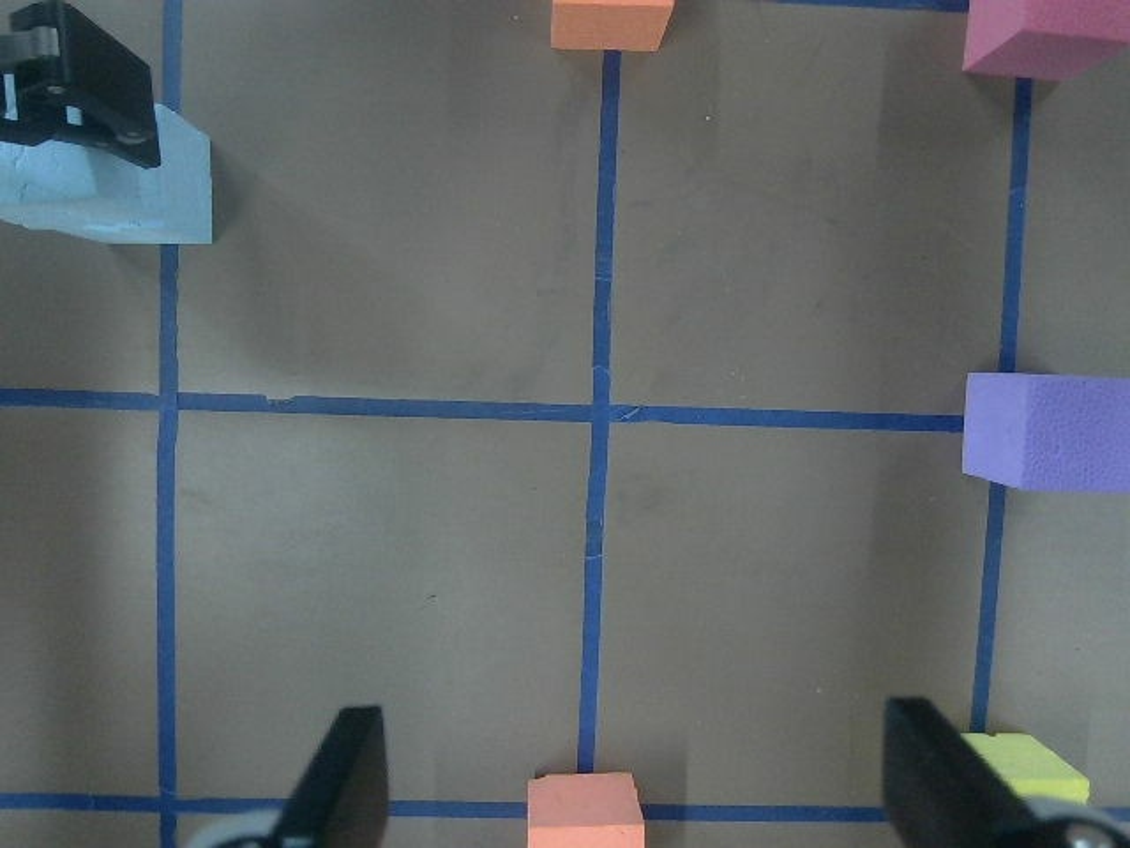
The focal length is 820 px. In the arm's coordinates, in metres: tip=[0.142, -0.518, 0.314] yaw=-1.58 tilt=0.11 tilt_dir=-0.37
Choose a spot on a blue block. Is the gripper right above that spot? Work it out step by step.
Blue block: pixel (83, 193)
Where the gripper would land: (571, 517)
Gap right in the picture ≈ -0.204 m
Gap up in the picture ≈ 0.157 m
Picture right, in the arm's axes = (cos(yaw), sin(yaw)) = (cos(-1.58), sin(-1.58)) = (-0.009, -1.000)
Picture up, in the arm's axes = (-sin(yaw), cos(yaw)) = (1.000, -0.009)
Move = gap right × picture right + gap up × picture up = -0.204 × (-0.009, -1.000) + 0.157 × (1.000, -0.009) = (0.159, 0.203) m
Target = tip + move = (0.142, -0.518) + (0.159, 0.203) = (0.301, -0.315) m
Distance to move = √(0.159² + 0.203²) = 0.258 m
Lined up (within 0.02 m)? 0.258 ≥ 0.02, so no
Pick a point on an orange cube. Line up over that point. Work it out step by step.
Orange cube: pixel (578, 811)
Where the gripper would land: (571, 517)
Gap right in the picture ≈ -0.002 m
Gap up in the picture ≈ -0.156 m
Picture right, in the arm's axes = (cos(yaw), sin(yaw)) = (cos(-1.58), sin(-1.58)) = (-0.009, -1.000)
Picture up, in the arm's axes = (-sin(yaw), cos(yaw)) = (1.000, -0.009)
Move = gap right × picture right + gap up × picture up = -0.002 × (-0.009, -1.000) + (-0.156) × (1.000, -0.009) = (-0.156, 0.003) m
Target = tip + move = (0.142, -0.518) + (-0.156, 0.003) = (-0.014, -0.515) m
Distance to move = √((-0.156)² + 0.003²) = 0.156 m
Already lined up (within 0.02 m)? 0.156 ≥ 0.02, so no
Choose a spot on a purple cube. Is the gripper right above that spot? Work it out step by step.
Purple cube: pixel (1042, 431)
Where the gripper would land: (571, 517)
Gap right in the picture ≈ 0.240 m
Gap up in the picture ≈ 0.044 m
Picture right, in the arm's axes = (cos(yaw), sin(yaw)) = (cos(-1.58), sin(-1.58)) = (-0.009, -1.000)
Picture up, in the arm's axes = (-sin(yaw), cos(yaw)) = (1.000, -0.009)
Move = gap right × picture right + gap up × picture up = 0.240 × (-0.009, -1.000) + 0.044 × (1.000, -0.009) = (0.042, -0.240) m
Target = tip + move = (0.142, -0.518) + (0.042, -0.240) = (0.184, -0.758) m
Distance to move = √(0.042² + (-0.240)²) = 0.244 m
Lined up (within 0.02 m)? 0.244 ≥ 0.02, so no
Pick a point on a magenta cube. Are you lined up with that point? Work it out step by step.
Magenta cube: pixel (1046, 39)
Where the gripper would land: (571, 517)
Gap right in the picture ≈ 0.246 m
Gap up in the picture ≈ 0.244 m
Picture right, in the arm's axes = (cos(yaw), sin(yaw)) = (cos(-1.58), sin(-1.58)) = (-0.009, -1.000)
Picture up, in the arm's axes = (-sin(yaw), cos(yaw)) = (1.000, -0.009)
Move = gap right × picture right + gap up × picture up = 0.246 × (-0.009, -1.000) + 0.244 × (1.000, -0.009) = (0.242, -0.248) m
Target = tip + move = (0.142, -0.518) + (0.242, -0.248) = (0.384, -0.766) m
Distance to move = √(0.242² + (-0.248)²) = 0.347 m
Lined up (within 0.02 m)? 0.347 ≥ 0.02, so no
